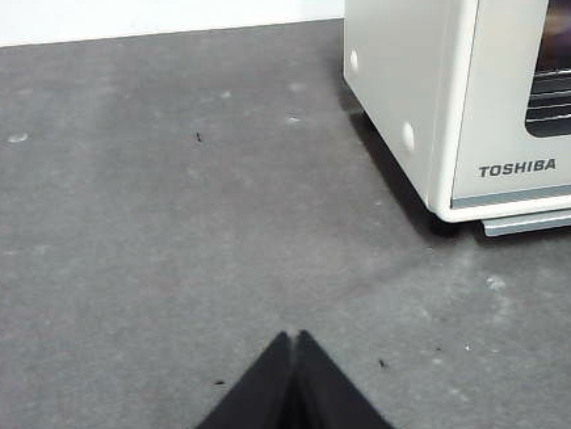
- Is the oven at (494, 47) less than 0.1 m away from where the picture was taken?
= No
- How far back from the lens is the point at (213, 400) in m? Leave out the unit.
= 0.260
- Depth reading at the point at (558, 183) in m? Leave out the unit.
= 0.319
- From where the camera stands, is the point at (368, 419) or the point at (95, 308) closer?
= point at (368, 419)
